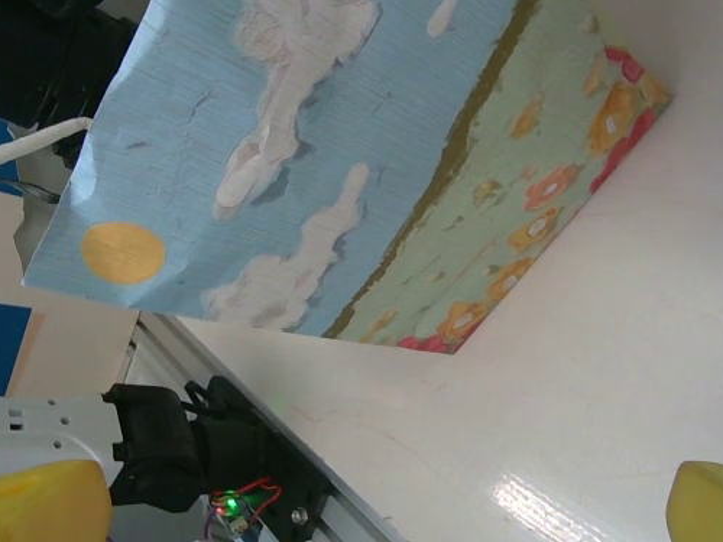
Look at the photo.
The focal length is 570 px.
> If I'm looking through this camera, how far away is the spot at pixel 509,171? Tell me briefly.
Around 27.6 cm.
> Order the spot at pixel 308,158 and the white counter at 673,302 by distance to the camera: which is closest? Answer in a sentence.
The spot at pixel 308,158 is the nearer one.
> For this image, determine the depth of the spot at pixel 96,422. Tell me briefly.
Maybe 39.9 cm.
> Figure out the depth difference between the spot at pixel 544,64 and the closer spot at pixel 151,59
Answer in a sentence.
The spot at pixel 544,64 sits 6.9 cm further back.
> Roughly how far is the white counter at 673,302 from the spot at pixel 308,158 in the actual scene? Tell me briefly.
Somewhere around 21.3 cm.
